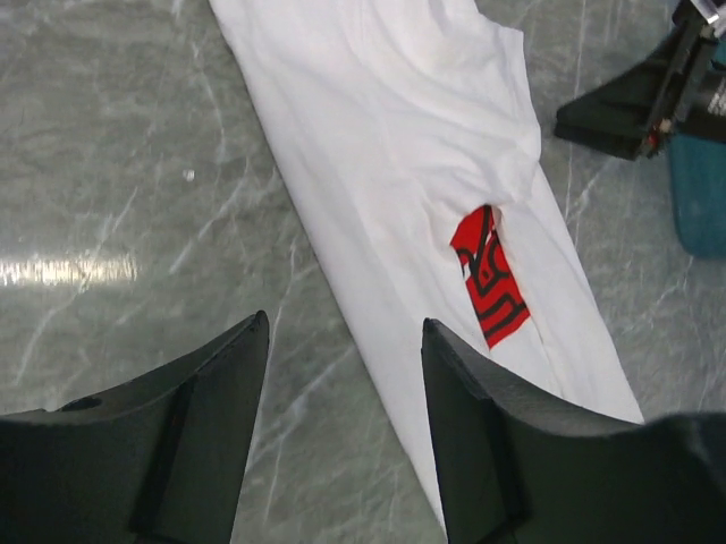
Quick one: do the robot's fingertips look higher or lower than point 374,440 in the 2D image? Higher
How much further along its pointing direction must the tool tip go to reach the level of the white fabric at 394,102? 10.5 inches
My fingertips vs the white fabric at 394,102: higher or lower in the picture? Lower
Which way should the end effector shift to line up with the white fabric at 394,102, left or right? Right
